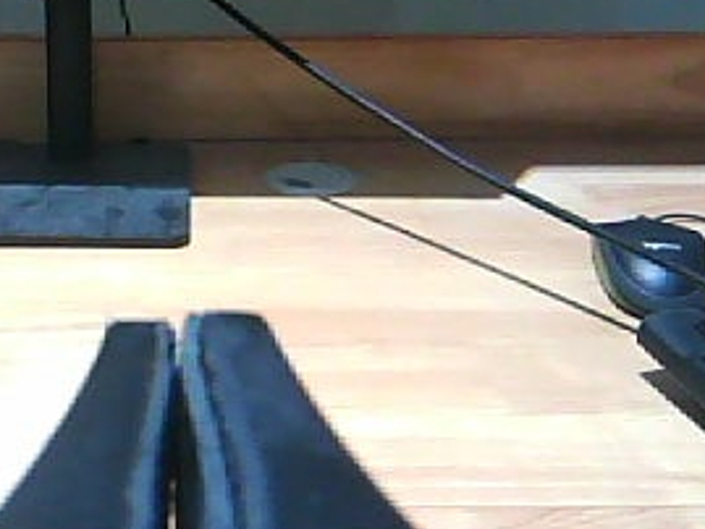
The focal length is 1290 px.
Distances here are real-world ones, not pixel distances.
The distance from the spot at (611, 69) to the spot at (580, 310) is 0.33 meters.
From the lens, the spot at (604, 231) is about 0.74 meters away.
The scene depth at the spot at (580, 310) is 0.77 meters.
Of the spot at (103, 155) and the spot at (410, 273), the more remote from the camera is the spot at (103, 155).
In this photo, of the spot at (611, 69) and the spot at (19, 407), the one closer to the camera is the spot at (19, 407).
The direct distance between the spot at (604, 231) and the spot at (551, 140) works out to 0.30 meters.
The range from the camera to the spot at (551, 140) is 1.04 meters.
